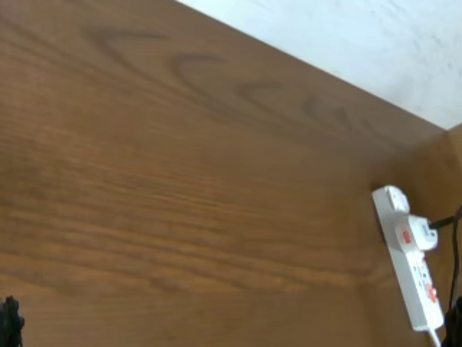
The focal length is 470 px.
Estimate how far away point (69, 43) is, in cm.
43.4
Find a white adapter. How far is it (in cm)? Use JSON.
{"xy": [409, 235], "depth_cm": 64.3}
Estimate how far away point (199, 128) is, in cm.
50.7
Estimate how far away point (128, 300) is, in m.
0.368
